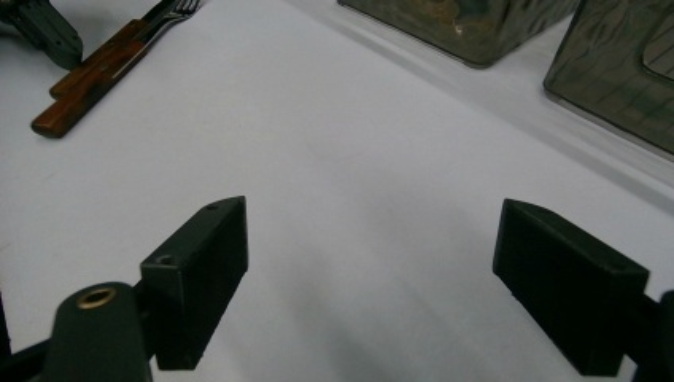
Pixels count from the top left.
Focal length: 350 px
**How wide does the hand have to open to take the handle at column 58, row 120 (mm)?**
Approximately 18 millimetres

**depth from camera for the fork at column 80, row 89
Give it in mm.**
Approximately 223 millimetres

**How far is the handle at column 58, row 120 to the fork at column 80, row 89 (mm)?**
Approximately 28 millimetres

